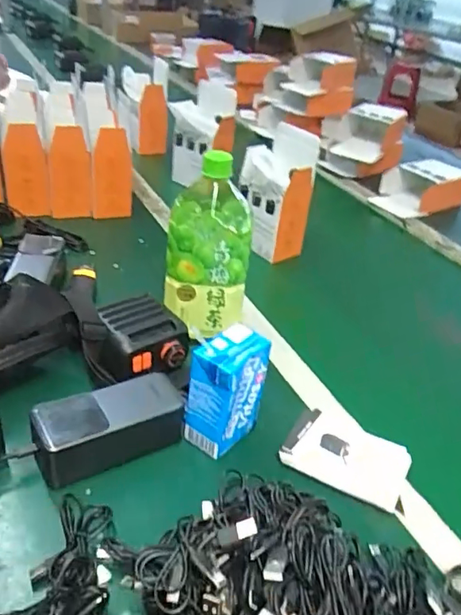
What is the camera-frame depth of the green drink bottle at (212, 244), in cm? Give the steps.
Edges: (216, 149), (201, 340)
Actual span across the view: about 22.4 cm
Span in pixels = sqrt((216 - 201)^2 + (340 - 149)^2) = 192 px
Focal length: about 540 px
Depth = focal length * actual span / span in pixels = 540 * 22.4 / 192 = 63.0 cm
